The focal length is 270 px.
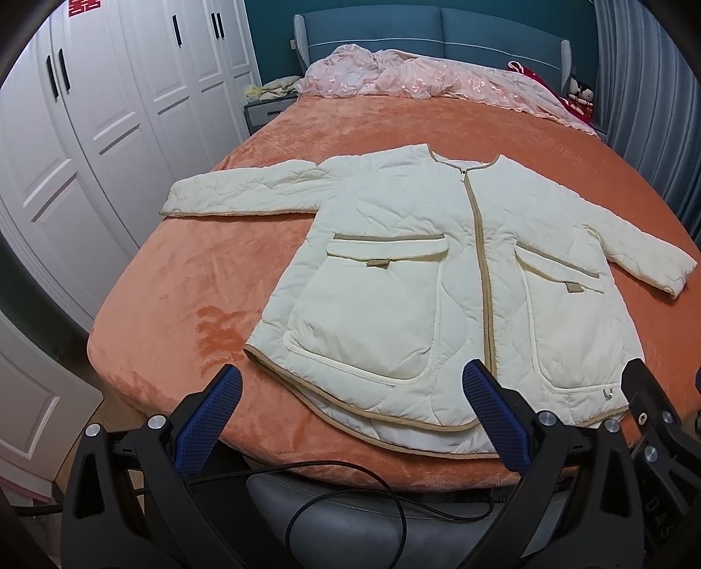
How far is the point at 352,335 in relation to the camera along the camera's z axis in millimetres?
260

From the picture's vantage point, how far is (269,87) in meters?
1.515

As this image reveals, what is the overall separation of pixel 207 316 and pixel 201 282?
71 mm

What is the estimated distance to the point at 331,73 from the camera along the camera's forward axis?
3.819 ft

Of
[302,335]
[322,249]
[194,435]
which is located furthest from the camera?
[322,249]

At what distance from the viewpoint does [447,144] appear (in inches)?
24.73

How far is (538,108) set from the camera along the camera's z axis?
0.965 m

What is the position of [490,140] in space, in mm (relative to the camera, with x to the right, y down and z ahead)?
(422, -440, 653)

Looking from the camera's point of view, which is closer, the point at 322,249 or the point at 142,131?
the point at 322,249

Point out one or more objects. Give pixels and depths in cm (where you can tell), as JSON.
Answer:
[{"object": "wardrobe", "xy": [110, 108]}, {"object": "jacket", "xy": [421, 280], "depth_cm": 30.4}]

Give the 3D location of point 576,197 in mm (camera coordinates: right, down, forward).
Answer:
(473, -187, 398)

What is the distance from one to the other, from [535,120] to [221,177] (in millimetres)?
1380

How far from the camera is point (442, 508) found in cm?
19.8

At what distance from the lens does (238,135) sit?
1.625 m

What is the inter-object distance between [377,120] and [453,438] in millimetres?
939

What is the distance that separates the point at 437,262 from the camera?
1.056ft

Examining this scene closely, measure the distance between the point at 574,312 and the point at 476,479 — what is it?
0.715 ft

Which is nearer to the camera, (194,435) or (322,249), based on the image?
(194,435)
